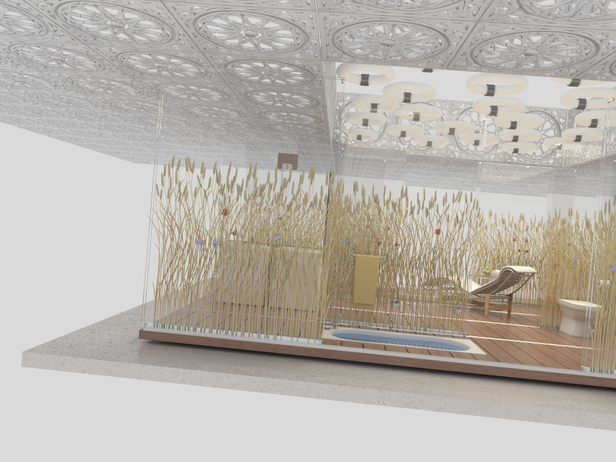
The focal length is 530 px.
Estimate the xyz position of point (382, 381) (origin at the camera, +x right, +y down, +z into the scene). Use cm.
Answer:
(67, 134, 475)

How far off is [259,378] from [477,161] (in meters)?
3.64

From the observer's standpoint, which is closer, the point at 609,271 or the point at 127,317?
the point at 609,271

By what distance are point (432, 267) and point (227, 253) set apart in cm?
254

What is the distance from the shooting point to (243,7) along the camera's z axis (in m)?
4.12

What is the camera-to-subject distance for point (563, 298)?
7.48m

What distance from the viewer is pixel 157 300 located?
17.3 ft

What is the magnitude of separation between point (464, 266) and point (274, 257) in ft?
8.07

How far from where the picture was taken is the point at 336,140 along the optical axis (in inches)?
203

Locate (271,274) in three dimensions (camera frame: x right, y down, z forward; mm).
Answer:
(-361, 420, 5213)

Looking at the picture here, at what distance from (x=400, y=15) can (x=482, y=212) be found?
664 cm

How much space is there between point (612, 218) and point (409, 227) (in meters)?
2.13

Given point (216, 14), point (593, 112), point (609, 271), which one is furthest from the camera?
point (593, 112)

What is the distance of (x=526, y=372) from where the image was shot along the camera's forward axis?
5.09m

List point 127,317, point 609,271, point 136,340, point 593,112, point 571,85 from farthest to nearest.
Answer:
point 593,112
point 127,317
point 571,85
point 136,340
point 609,271

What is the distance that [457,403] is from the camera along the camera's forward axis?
445 centimetres

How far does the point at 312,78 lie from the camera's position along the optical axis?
517 centimetres

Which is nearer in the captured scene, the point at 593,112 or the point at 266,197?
the point at 266,197

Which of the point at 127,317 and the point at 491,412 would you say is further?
the point at 127,317

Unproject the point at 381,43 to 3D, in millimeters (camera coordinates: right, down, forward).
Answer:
(718, -1847, 5240)

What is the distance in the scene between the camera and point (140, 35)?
16.4 feet

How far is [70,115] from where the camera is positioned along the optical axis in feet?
32.7

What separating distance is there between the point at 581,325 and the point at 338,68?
4609 mm
